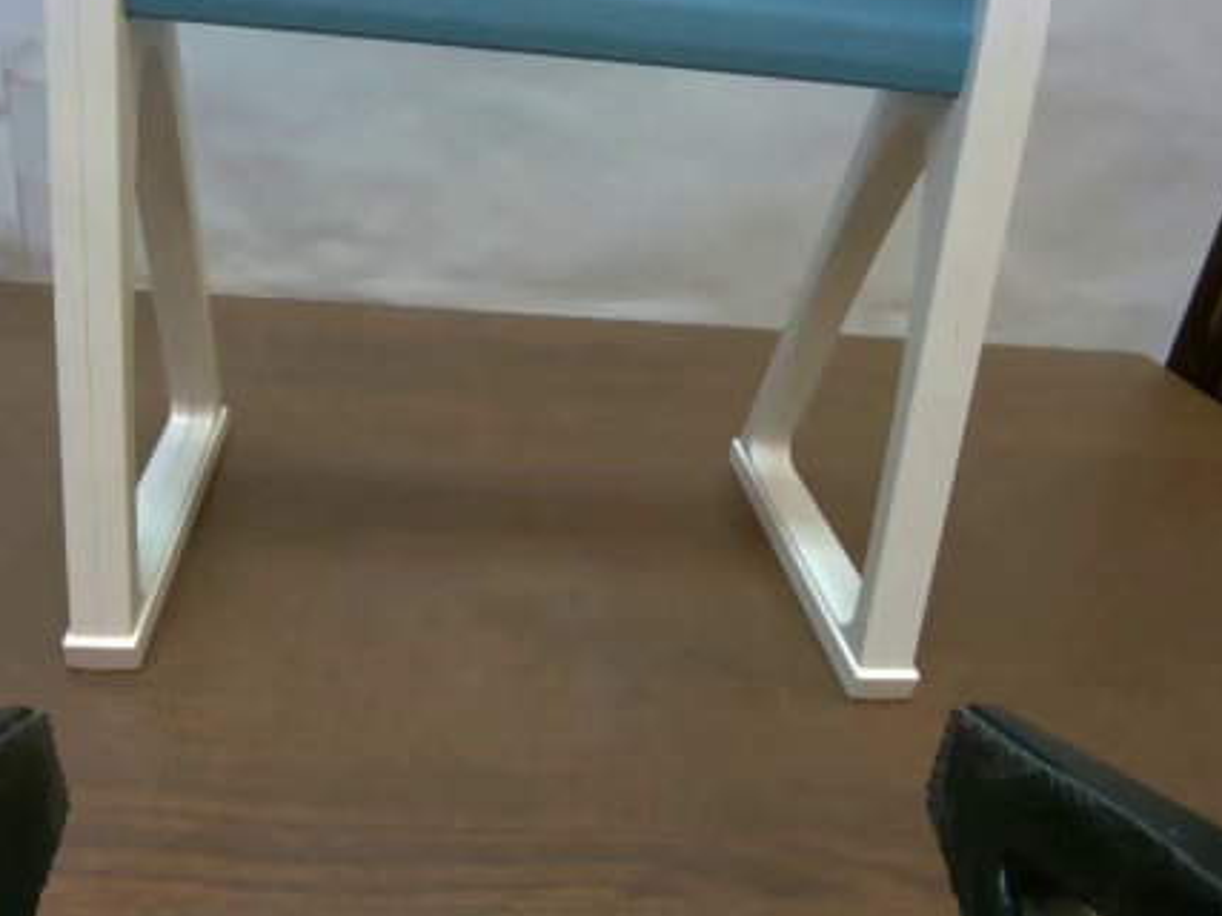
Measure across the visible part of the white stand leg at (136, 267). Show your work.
Real size ≈ 20.9 cm
Edge pixels: (130, 25), (147, 646)
Size in the image = √((147 − 130)² + (646 − 25)²) = 621 px
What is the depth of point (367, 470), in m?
0.46
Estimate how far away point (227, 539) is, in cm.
40.1
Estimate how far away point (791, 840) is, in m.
0.30
